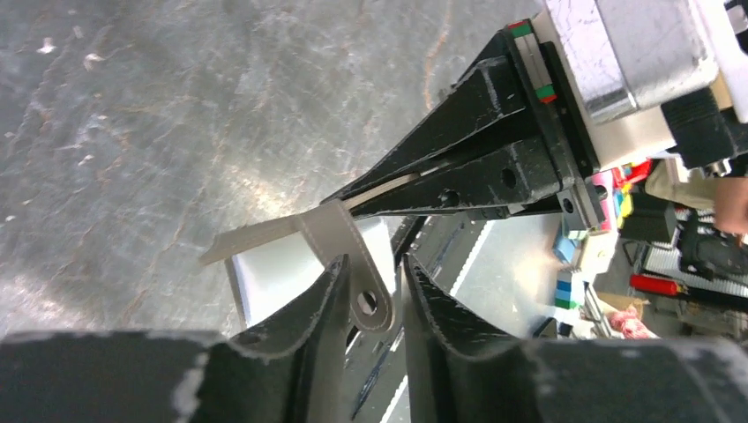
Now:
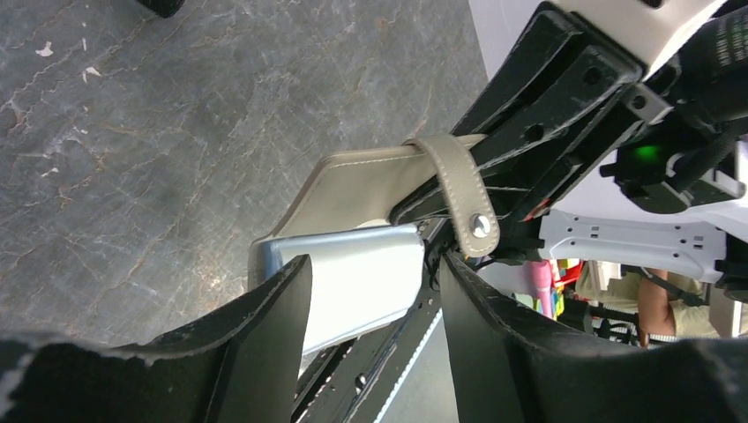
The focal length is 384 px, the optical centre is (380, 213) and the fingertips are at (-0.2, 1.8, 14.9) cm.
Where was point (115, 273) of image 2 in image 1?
[164, 237]
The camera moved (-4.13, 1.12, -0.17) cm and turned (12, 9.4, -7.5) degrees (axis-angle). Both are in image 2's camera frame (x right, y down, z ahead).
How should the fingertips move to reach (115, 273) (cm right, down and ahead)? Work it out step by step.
Same point in image 1: (164, 237)
Lens distortion: small
Corrected for the turn = (164, 237) rotated by (-12, -9.4, 7.5) degrees = (56, 290)
Parallax in x = 56 - 115 = -59 px
Pixels from centre = 56 - 380 = -324 px
Depth = (focal length * move right - pixels from centre * move ahead) / parallax = (384 * (-4.13) - (-324) * (-0.17)) / (-59) = (-1585.92 - 55.08) / (-59) = -1641 / (-59) = 27.8 cm
Right of the camera: about -19.5 cm
Down from the camera: about 4.5 cm
Offset = (right, down, depth) - fingertips = (-19.5, 4.5, 27.8) - (-0.2, 1.8, 14.9) = (-19.3, 2.7, 12.9) cm
Is that point where the fingertips would close? no
